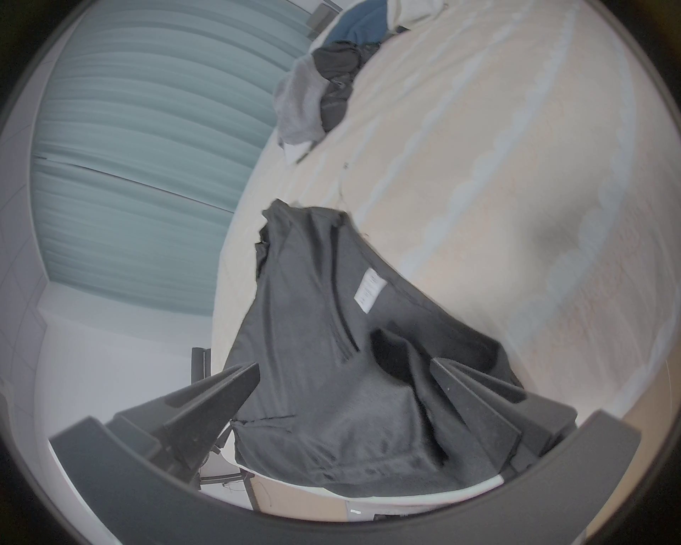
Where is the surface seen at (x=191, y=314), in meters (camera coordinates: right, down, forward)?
(-2.006, 0.573, 2.036)

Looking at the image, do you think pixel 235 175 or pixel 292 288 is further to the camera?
pixel 235 175

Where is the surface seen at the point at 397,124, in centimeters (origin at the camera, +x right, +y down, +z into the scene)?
(6.3, -16.1, 16.1)

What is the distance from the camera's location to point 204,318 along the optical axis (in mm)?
2156

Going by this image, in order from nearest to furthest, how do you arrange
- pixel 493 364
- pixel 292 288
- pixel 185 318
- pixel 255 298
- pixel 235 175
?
pixel 493 364 < pixel 292 288 < pixel 255 298 < pixel 235 175 < pixel 185 318

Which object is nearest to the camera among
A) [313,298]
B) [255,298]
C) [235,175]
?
[313,298]

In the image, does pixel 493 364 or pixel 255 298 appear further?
pixel 255 298

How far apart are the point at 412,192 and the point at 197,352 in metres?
2.552

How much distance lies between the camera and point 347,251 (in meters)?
0.181

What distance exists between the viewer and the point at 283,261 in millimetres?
294

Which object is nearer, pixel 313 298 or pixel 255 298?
pixel 313 298

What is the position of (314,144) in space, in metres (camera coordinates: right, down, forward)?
(-0.047, -0.240, 0.301)

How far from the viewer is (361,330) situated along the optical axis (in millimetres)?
147

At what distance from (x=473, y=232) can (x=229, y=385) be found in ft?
0.502

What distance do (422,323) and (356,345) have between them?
61 mm

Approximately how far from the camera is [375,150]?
0.591 feet

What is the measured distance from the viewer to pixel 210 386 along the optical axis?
5.7 centimetres

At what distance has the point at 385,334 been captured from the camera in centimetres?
12.2

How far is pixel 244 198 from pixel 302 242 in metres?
0.946

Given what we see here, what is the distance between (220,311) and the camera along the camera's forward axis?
79.0 centimetres

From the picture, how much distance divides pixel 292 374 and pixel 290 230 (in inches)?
8.42

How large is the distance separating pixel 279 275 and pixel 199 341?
2511mm

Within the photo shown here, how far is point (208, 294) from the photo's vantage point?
1.964 meters
